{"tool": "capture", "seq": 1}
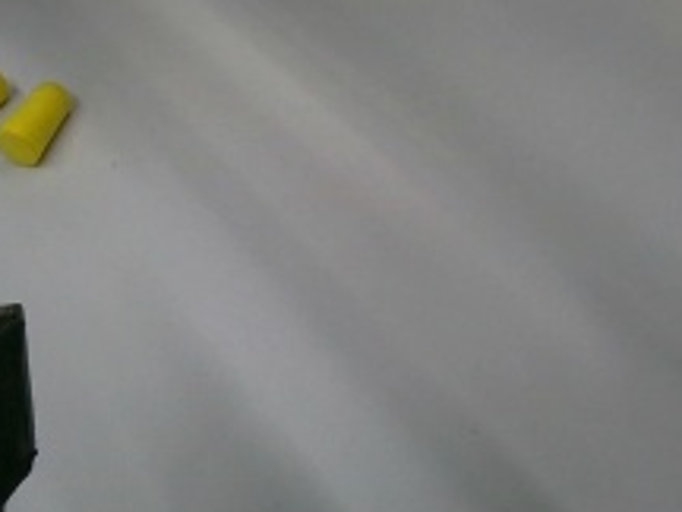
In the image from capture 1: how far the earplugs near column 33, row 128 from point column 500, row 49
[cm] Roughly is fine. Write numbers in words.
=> thirteen centimetres
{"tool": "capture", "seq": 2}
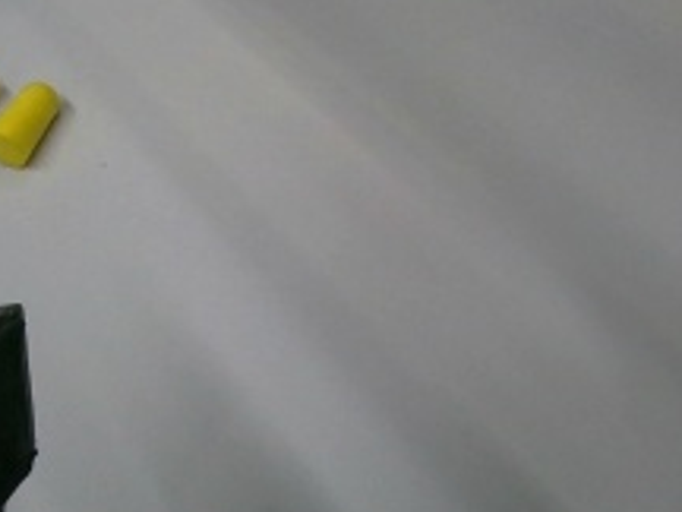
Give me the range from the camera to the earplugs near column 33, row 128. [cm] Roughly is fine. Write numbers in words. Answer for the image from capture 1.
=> eighteen centimetres
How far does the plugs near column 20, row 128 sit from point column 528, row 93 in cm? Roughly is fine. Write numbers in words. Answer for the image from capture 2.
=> thirteen centimetres
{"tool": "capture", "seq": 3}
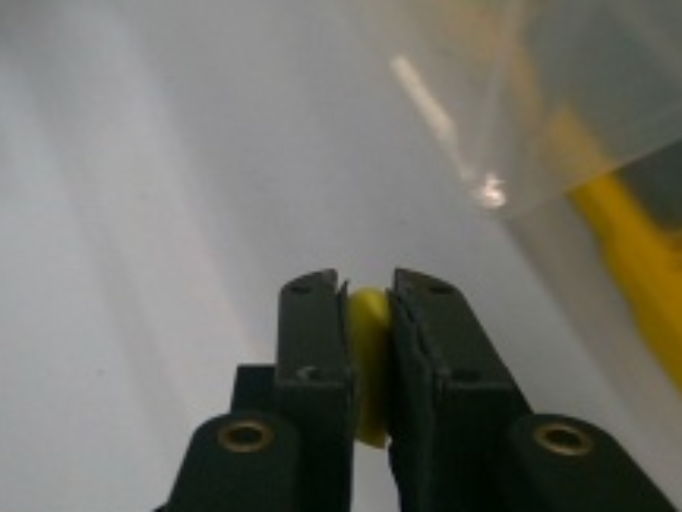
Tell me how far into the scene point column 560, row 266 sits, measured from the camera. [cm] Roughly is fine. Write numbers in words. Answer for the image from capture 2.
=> fifteen centimetres
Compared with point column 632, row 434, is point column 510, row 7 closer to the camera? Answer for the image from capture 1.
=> no
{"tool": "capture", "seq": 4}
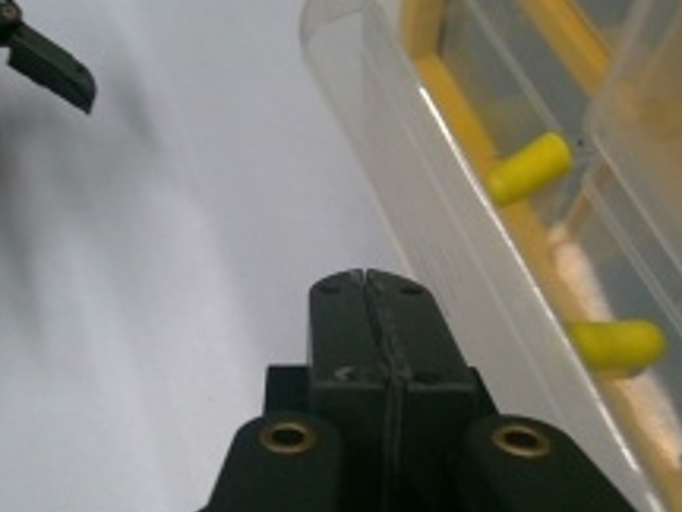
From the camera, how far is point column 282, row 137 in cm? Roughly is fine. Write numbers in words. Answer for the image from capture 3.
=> twenty-nine centimetres
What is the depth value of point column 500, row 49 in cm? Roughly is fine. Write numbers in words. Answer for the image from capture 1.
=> twenty centimetres
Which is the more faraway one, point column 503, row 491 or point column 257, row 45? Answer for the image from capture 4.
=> point column 257, row 45
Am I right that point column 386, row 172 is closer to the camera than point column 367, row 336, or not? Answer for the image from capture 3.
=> no
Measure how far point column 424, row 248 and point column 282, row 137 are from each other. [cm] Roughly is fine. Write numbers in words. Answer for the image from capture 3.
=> eight centimetres
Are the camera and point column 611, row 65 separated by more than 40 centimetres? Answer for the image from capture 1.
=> no
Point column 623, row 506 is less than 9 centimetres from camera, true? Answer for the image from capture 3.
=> yes
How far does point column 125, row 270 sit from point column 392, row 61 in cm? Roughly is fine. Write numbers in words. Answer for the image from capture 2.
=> nine centimetres
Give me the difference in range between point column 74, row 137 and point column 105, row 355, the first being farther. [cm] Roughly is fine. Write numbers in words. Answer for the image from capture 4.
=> six centimetres
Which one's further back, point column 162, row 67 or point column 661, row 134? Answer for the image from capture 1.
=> point column 162, row 67
